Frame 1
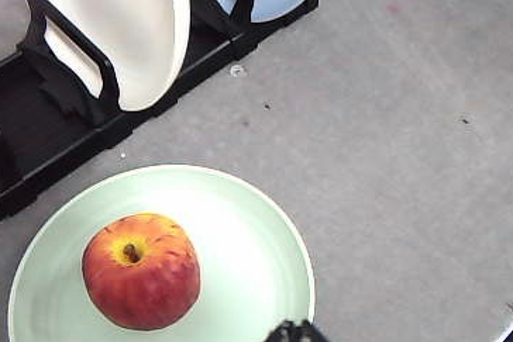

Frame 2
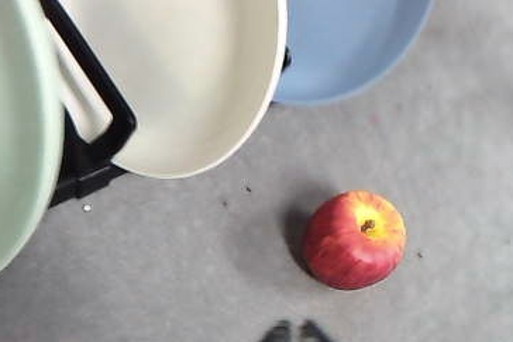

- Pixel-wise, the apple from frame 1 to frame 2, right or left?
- right
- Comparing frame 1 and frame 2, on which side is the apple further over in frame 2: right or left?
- right
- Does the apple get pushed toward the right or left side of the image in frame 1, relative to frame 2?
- left
